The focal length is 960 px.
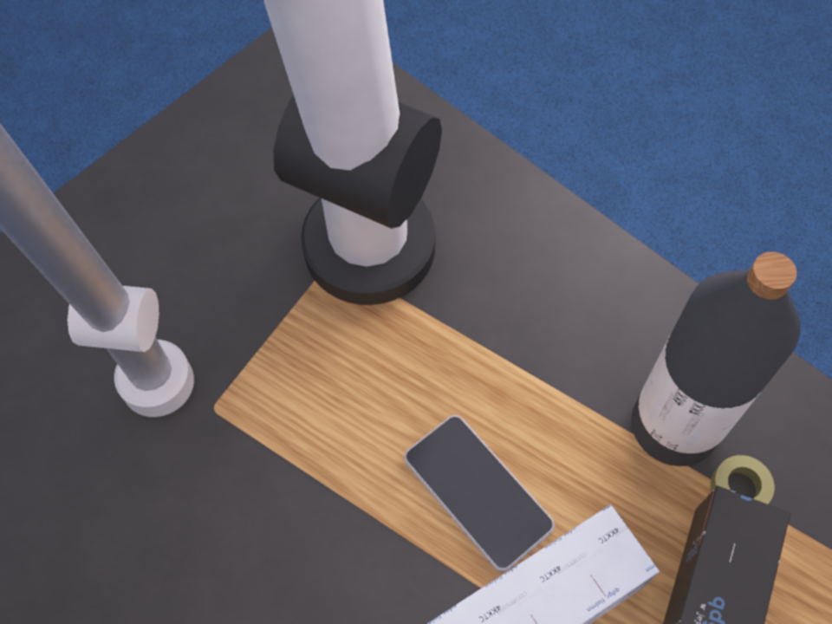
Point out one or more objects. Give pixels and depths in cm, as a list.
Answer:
- bottle [718,360]: 73.2 cm

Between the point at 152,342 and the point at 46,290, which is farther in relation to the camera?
the point at 46,290

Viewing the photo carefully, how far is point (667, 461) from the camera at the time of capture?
36.61 inches

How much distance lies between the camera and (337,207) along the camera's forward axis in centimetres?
91.7

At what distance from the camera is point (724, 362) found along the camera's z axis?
2.394ft

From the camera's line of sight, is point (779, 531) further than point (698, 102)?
No

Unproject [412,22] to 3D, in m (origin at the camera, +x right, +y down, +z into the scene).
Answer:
(-0.009, -0.687, 2.275)

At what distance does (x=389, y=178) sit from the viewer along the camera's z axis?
0.833m

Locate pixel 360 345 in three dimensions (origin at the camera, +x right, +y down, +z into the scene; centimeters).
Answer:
(-5.8, 3.5, 100.0)

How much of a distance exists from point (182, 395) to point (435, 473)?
0.265 m

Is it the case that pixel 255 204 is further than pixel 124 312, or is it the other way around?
pixel 255 204

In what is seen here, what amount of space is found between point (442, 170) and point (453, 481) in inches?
14.64

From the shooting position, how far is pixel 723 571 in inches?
31.93

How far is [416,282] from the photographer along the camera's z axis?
101.7 cm

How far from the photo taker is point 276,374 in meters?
0.986

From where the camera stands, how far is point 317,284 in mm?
1034

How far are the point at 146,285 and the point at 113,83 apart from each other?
1.331 meters

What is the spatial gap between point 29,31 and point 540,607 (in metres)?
2.015
